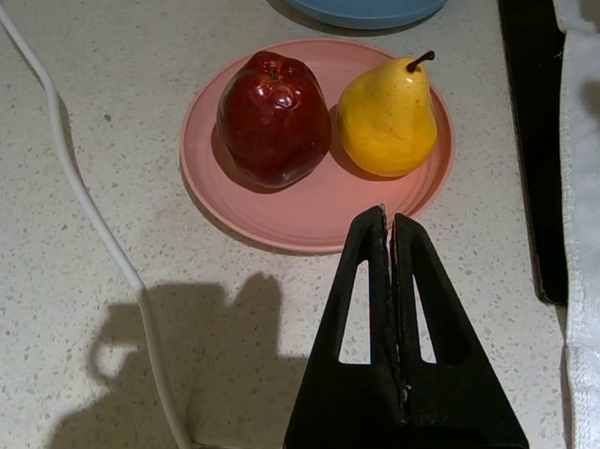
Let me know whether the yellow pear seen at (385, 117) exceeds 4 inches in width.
no
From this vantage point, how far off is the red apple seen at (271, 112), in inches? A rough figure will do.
11 inches
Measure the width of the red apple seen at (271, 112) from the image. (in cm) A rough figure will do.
7 centimeters
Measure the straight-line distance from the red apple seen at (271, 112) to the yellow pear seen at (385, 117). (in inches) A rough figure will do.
3 inches
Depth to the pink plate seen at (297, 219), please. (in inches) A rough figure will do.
13 inches
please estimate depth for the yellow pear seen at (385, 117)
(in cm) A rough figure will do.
29 centimeters
